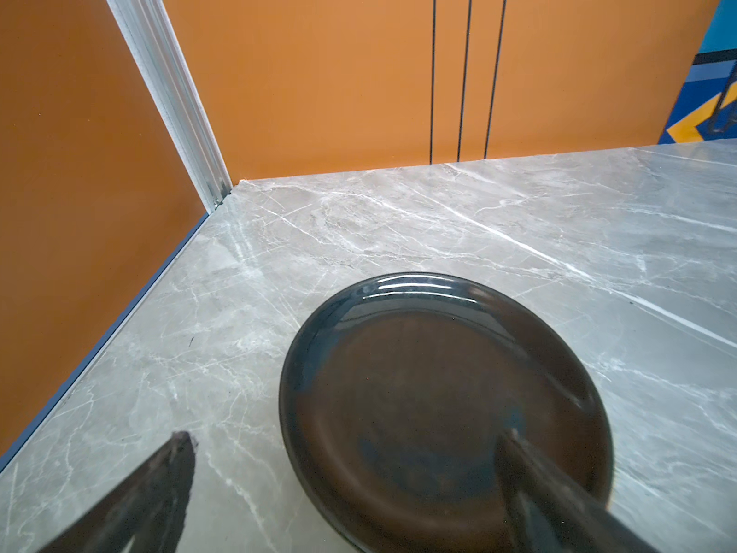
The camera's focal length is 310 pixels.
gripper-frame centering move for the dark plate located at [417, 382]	right 4 centimetres, down 4 centimetres
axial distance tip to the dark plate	6 centimetres
